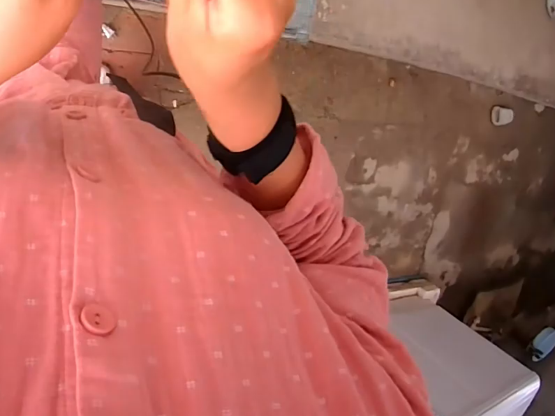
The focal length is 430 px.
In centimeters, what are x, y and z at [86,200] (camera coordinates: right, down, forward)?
(-9.5, -0.2, 20.1)

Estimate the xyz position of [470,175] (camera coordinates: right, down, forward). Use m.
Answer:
(1.022, -0.107, 2.091)

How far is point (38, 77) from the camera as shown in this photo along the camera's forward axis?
0.384 meters

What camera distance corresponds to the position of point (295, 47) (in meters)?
1.418

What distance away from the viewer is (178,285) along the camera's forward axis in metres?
0.199

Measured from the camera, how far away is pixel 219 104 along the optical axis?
0.234 meters

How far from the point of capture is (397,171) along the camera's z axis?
1.747m

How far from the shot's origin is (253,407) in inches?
7.03

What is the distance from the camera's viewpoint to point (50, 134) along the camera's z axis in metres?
0.250

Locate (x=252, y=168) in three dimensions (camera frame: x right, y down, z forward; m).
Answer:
(-0.017, -0.026, 0.285)

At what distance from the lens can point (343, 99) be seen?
5.170 feet

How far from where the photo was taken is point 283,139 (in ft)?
0.943
